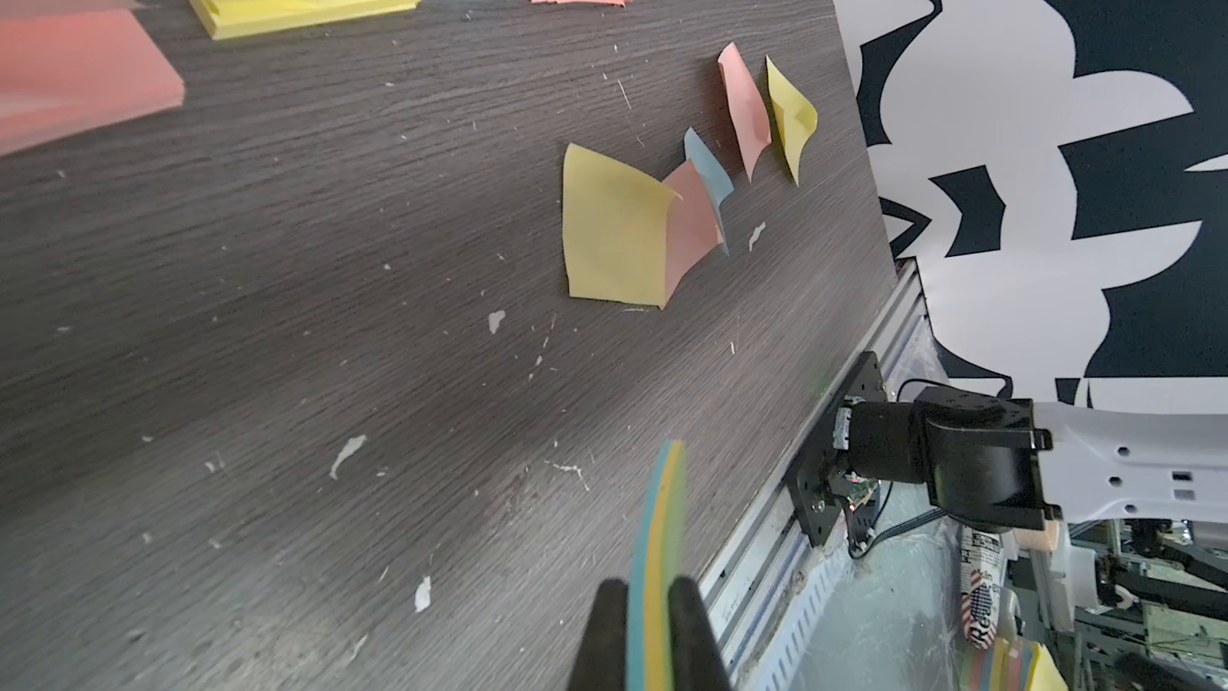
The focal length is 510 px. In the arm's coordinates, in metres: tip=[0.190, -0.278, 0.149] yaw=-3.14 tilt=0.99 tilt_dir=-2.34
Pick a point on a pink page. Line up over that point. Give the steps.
Pink page: at (743, 97)
Where the gripper would land: (373, 519)
Offset right in the picture ≈ 0.236 m
Offset up in the picture ≈ 0.255 m
Picture right, in the arm's axes = (cos(yaw), sin(yaw)) = (cos(-3.14), sin(-3.14)) = (-1.000, -0.002)
Picture up, in the arm's axes = (-sin(yaw), cos(yaw)) = (0.002, -1.000)
Move = offset right × picture right + offset up × picture up = 0.236 × (-1.000, -0.002) + 0.255 × (0.002, -1.000) = (-0.235, -0.255) m
Goal = tip + move = (0.190, -0.278) + (-0.235, -0.255) = (-0.045, -0.533) m
Distance to move = √((-0.235)² + (-0.255)²) = 0.347 m
Lined up before the move (within 0.02 m)? 0.347 ≥ 0.02, so no
